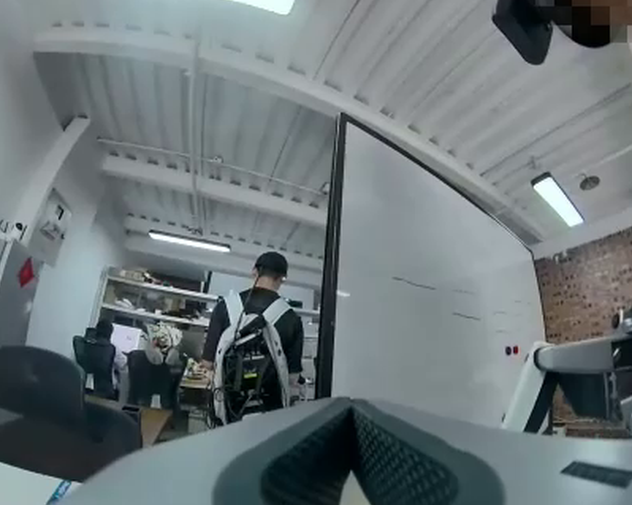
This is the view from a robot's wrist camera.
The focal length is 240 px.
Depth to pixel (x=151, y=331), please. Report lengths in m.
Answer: approximately 1.86 metres
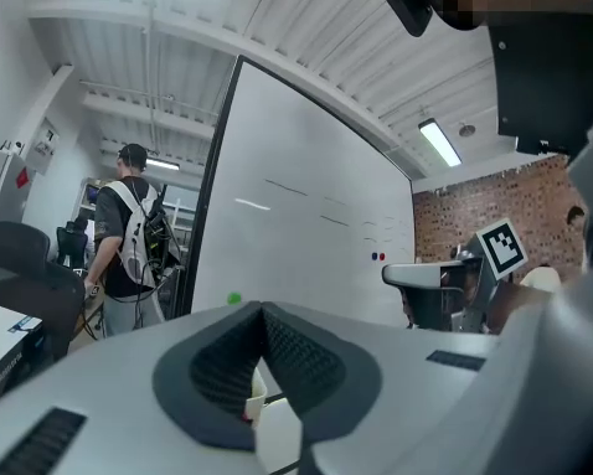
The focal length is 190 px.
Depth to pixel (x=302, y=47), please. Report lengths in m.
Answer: approximately 1.25 metres
